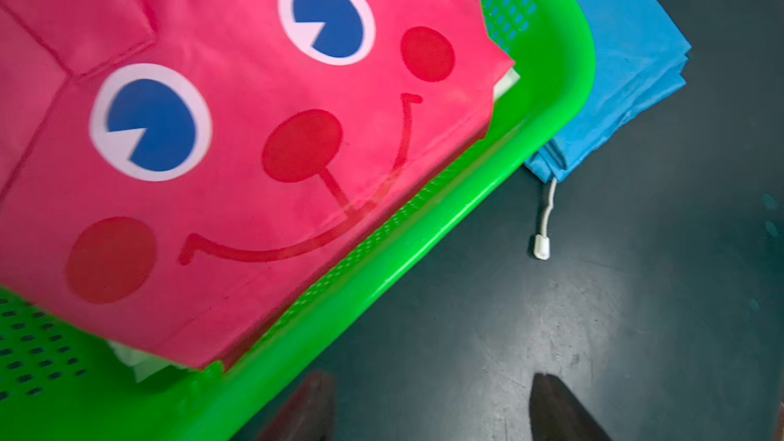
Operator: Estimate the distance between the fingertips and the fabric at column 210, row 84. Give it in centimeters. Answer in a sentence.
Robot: The fabric at column 210, row 84 lies roughly 15.3 cm from the fingertips.
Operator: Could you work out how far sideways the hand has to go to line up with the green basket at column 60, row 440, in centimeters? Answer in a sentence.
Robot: Measured sideways from the fingers, the position of the green basket at column 60, row 440 is 14.8 cm to the left.
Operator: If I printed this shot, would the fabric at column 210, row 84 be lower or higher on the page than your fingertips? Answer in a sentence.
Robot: In the shot, the fabric at column 210, row 84 appears higher than the fingertips.
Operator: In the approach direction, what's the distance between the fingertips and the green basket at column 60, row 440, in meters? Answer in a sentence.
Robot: The forward distance from the fingertips along the tool axis to the green basket at column 60, row 440 is 0.021 m.
